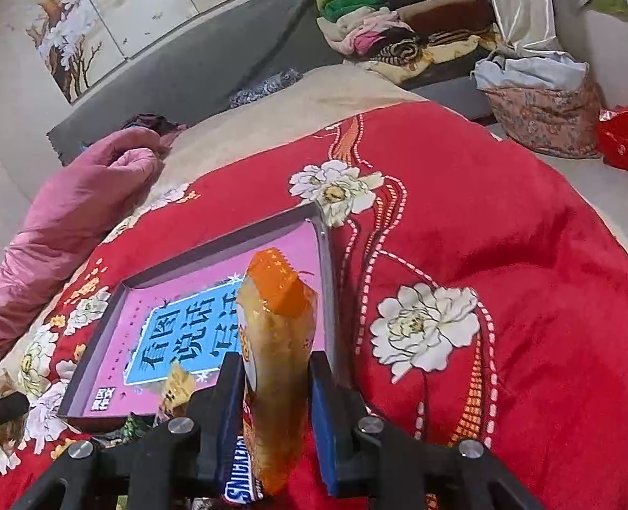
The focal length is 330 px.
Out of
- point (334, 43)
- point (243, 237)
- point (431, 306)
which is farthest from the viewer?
point (334, 43)

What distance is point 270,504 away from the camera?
139 millimetres

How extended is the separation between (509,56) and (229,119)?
130.8 cm

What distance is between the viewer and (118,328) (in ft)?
1.207

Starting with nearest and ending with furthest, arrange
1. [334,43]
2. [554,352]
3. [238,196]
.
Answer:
[554,352]
[238,196]
[334,43]

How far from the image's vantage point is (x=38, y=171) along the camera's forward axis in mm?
2018

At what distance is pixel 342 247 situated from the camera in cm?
32.0

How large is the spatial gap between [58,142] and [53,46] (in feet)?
2.658

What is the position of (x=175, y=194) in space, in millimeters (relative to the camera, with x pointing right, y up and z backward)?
(-310, 142, -699)

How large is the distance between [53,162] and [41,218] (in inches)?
80.17

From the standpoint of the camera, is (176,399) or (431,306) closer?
(176,399)

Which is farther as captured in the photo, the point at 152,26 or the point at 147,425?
the point at 152,26

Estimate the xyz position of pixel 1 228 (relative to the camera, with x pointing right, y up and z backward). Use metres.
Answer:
(-2.498, 0.272, -1.799)

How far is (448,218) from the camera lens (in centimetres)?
27.8

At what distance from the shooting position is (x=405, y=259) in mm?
275

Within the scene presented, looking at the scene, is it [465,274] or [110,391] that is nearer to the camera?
[465,274]

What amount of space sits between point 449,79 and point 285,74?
834 mm

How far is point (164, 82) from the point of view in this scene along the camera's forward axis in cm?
178.4

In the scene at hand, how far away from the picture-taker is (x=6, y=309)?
548 millimetres

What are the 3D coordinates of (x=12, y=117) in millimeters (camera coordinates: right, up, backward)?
(-2444, 1227, -1724)

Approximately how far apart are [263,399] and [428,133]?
44.2cm

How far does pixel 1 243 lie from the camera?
5.806 feet

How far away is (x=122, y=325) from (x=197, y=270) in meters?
0.125
